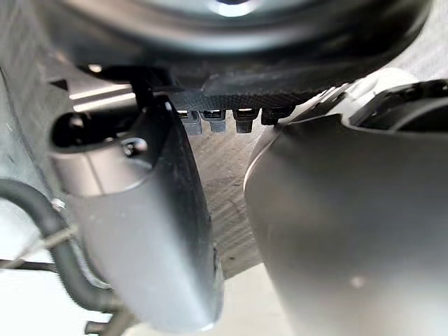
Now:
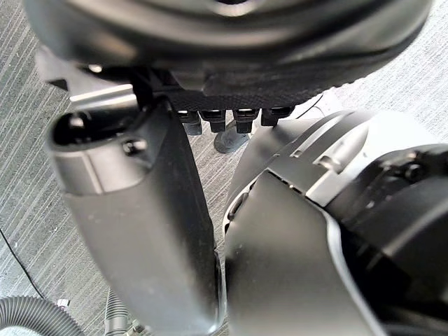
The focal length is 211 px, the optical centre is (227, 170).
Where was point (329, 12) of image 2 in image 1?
on the gripper
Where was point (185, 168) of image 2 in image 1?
on the gripper
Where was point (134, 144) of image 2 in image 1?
on the gripper
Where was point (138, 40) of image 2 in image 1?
on the gripper
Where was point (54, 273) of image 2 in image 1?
hidden
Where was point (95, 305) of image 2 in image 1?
hidden
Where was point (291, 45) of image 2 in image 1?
on the gripper
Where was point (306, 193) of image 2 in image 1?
hidden
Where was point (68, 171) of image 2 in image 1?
on the gripper
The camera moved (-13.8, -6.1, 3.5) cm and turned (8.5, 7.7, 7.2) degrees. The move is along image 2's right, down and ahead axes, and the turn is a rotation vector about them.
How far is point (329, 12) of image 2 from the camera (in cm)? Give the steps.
Same point in image 1: it moves with the camera, so can't triangulate
Depth by eye ≈ 3.9 cm
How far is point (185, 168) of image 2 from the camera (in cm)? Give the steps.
Same point in image 1: it moves with the camera, so can't triangulate
Depth by eye ≈ 5.9 cm
